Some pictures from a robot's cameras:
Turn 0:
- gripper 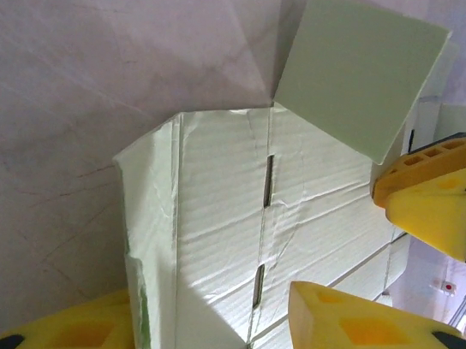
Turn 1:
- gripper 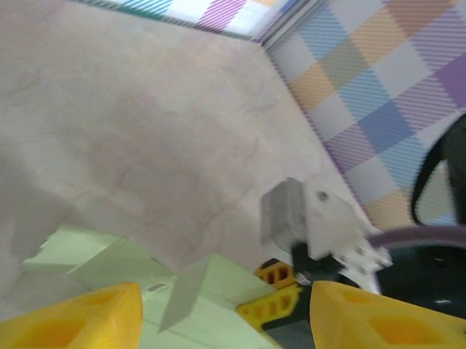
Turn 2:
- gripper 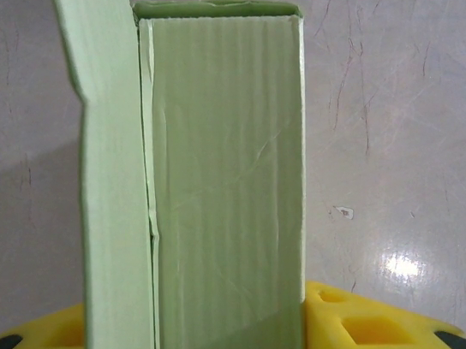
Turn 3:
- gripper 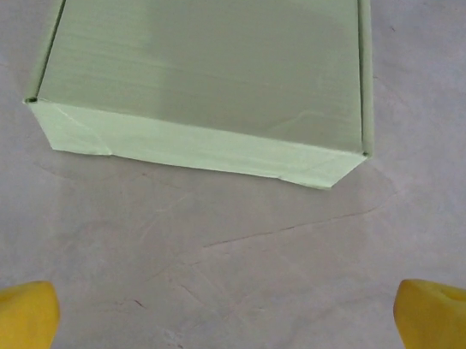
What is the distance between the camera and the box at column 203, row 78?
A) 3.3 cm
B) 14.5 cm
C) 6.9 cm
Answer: B
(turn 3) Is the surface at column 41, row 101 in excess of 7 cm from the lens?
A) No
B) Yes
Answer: B
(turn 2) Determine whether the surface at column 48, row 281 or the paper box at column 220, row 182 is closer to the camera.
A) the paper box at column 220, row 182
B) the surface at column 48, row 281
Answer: A
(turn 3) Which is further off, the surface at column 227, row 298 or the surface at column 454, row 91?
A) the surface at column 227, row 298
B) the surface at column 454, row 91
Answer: B
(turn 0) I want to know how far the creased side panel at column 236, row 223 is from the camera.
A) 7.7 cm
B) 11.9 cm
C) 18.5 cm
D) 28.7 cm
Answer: B
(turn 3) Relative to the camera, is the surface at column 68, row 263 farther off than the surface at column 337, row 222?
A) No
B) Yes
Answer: A
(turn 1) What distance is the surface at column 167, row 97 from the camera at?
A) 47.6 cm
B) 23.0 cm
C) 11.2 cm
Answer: A
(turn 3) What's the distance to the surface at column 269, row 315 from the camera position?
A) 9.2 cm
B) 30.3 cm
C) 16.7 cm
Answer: C
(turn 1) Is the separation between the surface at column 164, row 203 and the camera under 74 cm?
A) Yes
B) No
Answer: A
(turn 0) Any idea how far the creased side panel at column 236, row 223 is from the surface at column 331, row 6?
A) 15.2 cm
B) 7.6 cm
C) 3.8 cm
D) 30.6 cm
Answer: B
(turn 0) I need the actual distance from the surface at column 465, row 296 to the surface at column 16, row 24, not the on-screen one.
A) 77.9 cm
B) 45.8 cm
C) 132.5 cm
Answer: A
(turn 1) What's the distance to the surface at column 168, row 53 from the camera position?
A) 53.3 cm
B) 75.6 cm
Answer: A
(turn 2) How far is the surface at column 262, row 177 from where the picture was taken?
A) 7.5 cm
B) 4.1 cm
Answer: A
